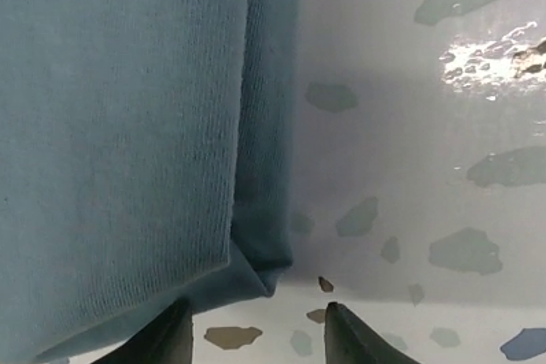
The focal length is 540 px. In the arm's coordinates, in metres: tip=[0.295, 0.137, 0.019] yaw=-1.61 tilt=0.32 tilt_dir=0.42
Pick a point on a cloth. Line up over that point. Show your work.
Cloth: at (51, 113)
Going straight down, the gripper lands at: (259, 306)
Gap right in the picture ≈ -0.054 m
Gap up in the picture ≈ 0.051 m
Picture right, in the arm's axes = (cos(yaw), sin(yaw)) = (cos(-1.61), sin(-1.61)) = (-0.039, -0.999)
Picture up, in the arm's axes = (-sin(yaw), cos(yaw)) = (0.999, -0.039)
Move = gap right * picture right + gap up * picture up = -0.054 * (-0.039, -0.999) + 0.051 * (0.999, -0.039) = (0.053, 0.052) m
New position = tip + move = (0.295, 0.137) + (0.053, 0.052) = (0.348, 0.189) m
Length of the move = sqrt(0.053^2 + 0.052^2) = 0.074 m
Lined up already (within 0.02 m)? 0.074 >= 0.02, so no
